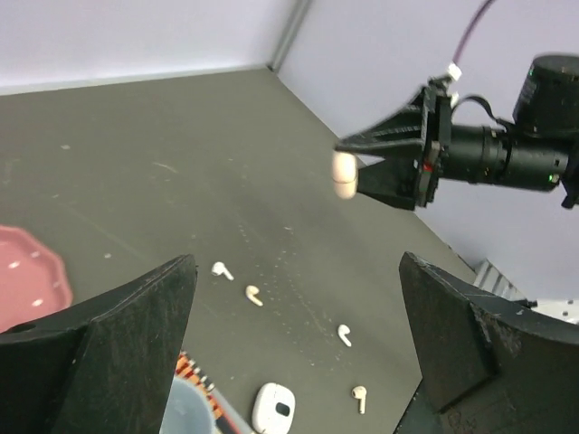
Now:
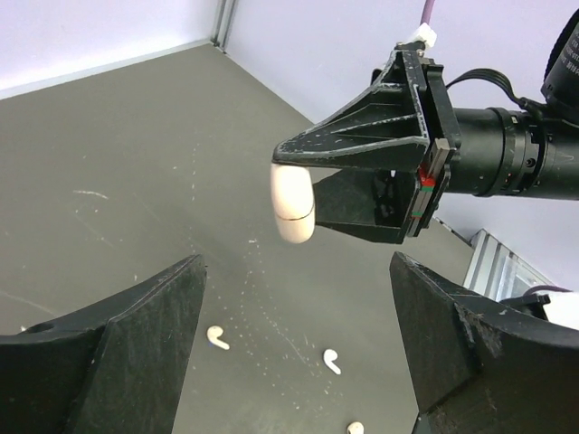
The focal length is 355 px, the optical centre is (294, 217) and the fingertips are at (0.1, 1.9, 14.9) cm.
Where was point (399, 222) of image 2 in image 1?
[411, 194]
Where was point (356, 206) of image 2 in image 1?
[386, 183]
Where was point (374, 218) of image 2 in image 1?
[396, 191]
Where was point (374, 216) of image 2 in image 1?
[396, 190]
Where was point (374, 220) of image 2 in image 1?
[396, 192]
